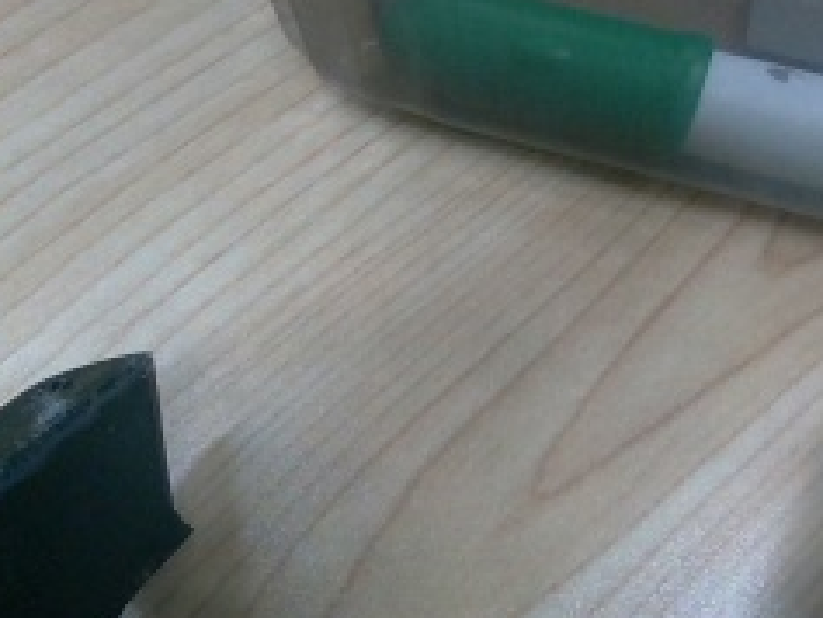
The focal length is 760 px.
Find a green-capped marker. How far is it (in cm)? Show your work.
Pixel: (560, 74)
Endpoints: (385, 33), (696, 103)
Size in the image = √((696 - 385)² + (103 - 33)²) = 319 px
Physical size ≈ 4.6 cm
Depth = focal length × physical size / size in the image = 760 × 4.6 / 319 = 11.0 cm
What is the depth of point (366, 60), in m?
0.12
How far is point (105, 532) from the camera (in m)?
0.07
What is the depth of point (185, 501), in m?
0.10
